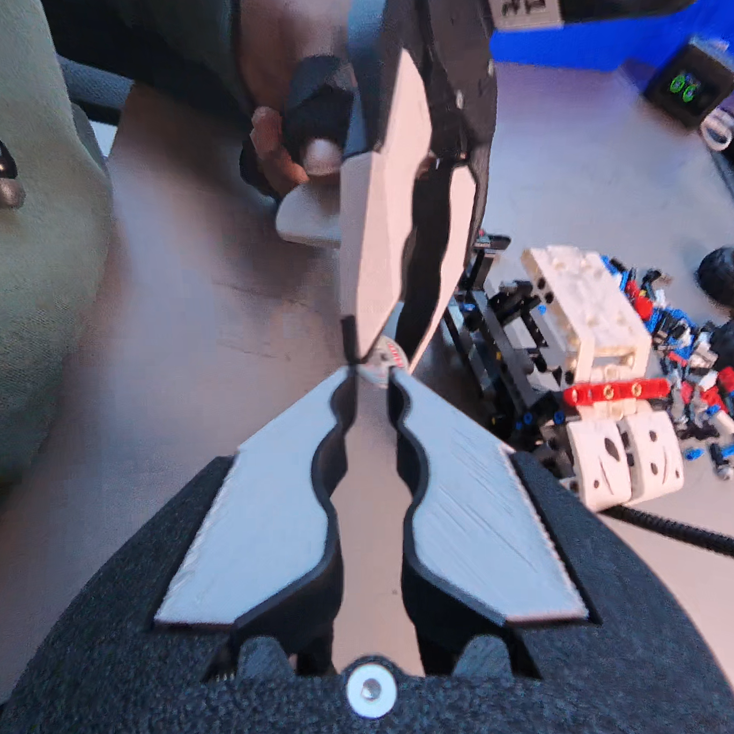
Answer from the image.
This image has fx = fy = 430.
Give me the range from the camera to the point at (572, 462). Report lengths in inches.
6.9 in.
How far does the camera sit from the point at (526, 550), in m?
0.070 m.
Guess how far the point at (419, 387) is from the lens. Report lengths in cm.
12.1 cm.
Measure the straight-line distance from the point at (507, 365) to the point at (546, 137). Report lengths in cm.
31.7 cm.
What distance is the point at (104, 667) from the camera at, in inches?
2.1 in.
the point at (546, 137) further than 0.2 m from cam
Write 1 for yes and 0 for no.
1
